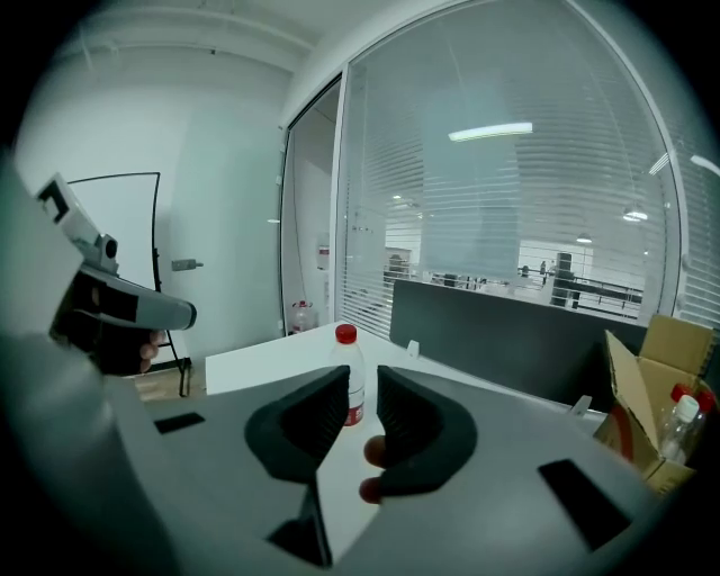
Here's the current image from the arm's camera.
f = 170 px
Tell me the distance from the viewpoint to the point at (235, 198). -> 1.115 meters.
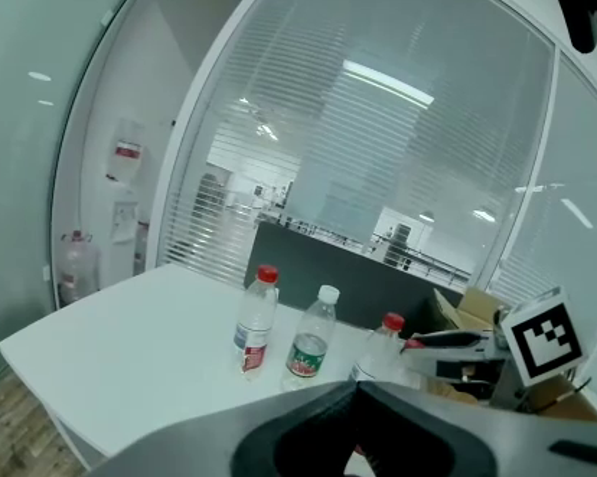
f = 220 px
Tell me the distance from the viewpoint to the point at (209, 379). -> 0.347 meters.
